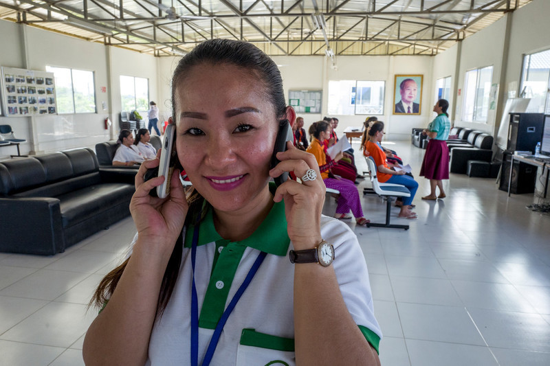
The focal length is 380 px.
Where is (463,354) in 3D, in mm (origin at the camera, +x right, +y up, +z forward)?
(1156, -1053, 2342)

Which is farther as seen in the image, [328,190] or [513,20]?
[513,20]

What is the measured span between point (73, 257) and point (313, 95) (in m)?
14.9

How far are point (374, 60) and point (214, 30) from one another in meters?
7.02

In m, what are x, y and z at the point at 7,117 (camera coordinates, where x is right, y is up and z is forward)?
(-6.98, 1.72, 9.97)

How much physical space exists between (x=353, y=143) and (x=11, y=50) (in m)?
11.7

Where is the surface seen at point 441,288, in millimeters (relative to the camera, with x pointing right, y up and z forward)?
(1408, -894, 3227)

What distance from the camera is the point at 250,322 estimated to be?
898 millimetres

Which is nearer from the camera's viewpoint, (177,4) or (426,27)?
(177,4)

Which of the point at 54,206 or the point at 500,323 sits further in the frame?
the point at 54,206

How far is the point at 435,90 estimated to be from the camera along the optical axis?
52.7ft

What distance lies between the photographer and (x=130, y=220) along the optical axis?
5168 mm

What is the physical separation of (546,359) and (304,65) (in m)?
16.2

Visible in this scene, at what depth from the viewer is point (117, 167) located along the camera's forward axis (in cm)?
563

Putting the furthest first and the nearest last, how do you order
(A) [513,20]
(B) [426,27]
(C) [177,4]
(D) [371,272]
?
(B) [426,27]
(C) [177,4]
(A) [513,20]
(D) [371,272]

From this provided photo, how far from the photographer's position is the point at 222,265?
98cm

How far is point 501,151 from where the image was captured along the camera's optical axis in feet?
28.4

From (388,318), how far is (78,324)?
7.10ft

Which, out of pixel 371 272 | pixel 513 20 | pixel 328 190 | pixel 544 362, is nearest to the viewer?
pixel 544 362

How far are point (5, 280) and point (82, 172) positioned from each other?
2.11 metres

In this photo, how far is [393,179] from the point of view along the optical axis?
535 cm

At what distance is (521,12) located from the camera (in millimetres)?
8422

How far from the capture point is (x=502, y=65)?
9.12 meters
